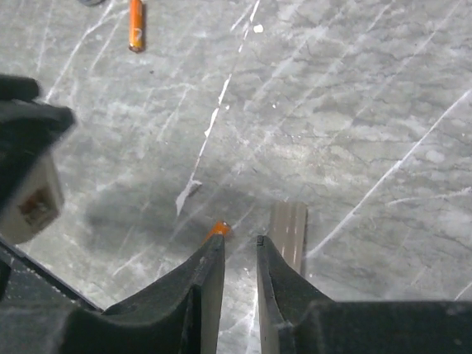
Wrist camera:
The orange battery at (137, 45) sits 225 millimeters from the gripper's fingertips.
